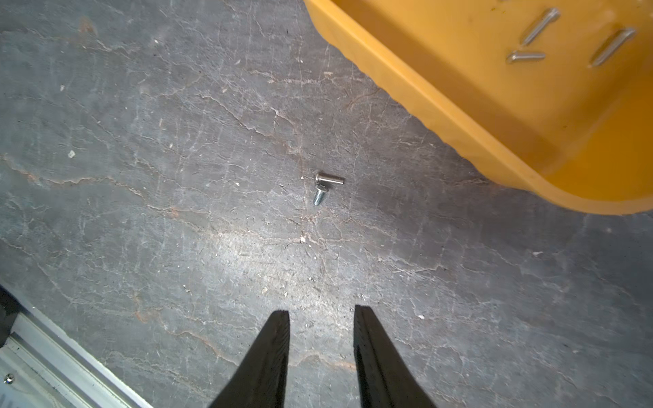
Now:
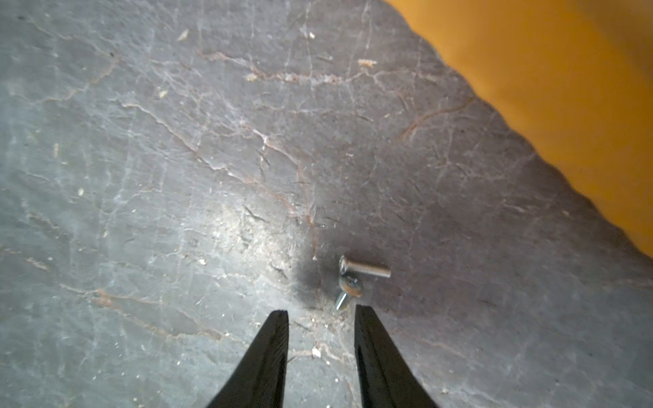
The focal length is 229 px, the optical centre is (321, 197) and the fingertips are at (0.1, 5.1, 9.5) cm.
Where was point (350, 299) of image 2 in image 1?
[322, 199]
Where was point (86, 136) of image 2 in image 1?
[179, 114]
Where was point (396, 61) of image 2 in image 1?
[341, 72]
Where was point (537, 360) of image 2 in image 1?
[429, 234]
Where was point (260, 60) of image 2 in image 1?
[276, 73]
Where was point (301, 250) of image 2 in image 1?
[295, 173]
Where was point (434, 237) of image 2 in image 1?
[366, 161]
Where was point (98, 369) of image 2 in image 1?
[162, 264]
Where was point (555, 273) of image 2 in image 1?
[431, 179]
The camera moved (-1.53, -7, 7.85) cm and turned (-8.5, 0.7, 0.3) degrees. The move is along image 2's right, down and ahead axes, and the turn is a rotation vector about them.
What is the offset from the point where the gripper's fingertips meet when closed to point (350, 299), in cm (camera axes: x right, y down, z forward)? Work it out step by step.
Same point in image 1: (322, 199)
Lens distortion: small
Corrected for the turn = (322, 199) rotated by (8.5, -0.7, -0.3) degrees = (319, 165)
Parallax in y = 165 - 299 = -134 px
Pixels from centre = 165 - 197 = -32 px
Depth = (focal length × move down - pixels from centre × move ahead) / parallax = (229 × (-7) - (-32) × 7.85) / (-134) = (-1603 - (-251.2)) / (-134) = -1351.8 / (-134) = 10.1 cm
Right of the camera ≈ 1.3 cm
Down from the camera ≈ 4.2 cm
From the fingertips = (right, down, depth) - fingertips = (1.3, 4.2, 10.1) - (0.1, 5.1, 9.5) = (1.2, -0.9, 0.6) cm
Would closing now pinch that exact spot? maybe
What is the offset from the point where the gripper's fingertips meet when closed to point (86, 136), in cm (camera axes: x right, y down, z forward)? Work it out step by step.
Same point in image 1: (179, 114)
Lens distortion: small
Corrected for the turn = (179, 114) rotated by (8.5, -0.7, -0.3) degrees = (165, 73)
Parallax in x = 165 - 86 = 79 px
Pixels from centre = 165 - 321 = -156 px
Depth = (focal length × move right - pixels from centre × move ahead) / parallax = (229 × (-1.53) - (-156) × 7.85) / 79 = (-350.37 - (-1224.6)) / 79 = 874.23 / 79 = 11.1 cm
Right of the camera ≈ -11.5 cm
Down from the camera ≈ -2.7 cm
From the fingertips = (right, down, depth) - fingertips = (-11.5, -2.7, 11.1) - (0.1, 5.1, 9.5) = (-11.6, -7.8, 1.6) cm
Would closing now pinch that exact spot? no
